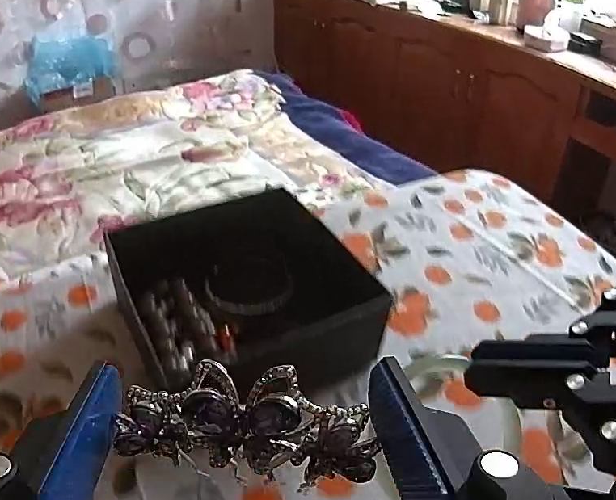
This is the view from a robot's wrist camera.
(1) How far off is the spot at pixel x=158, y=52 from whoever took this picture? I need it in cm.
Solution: I'd estimate 193.2 centimetres.
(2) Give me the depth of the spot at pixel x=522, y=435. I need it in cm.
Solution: Close to 25.8 centimetres.
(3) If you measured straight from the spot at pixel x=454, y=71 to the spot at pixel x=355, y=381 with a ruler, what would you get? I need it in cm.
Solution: It's about 143.6 centimetres.
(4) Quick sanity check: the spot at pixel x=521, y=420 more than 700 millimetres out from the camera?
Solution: nope
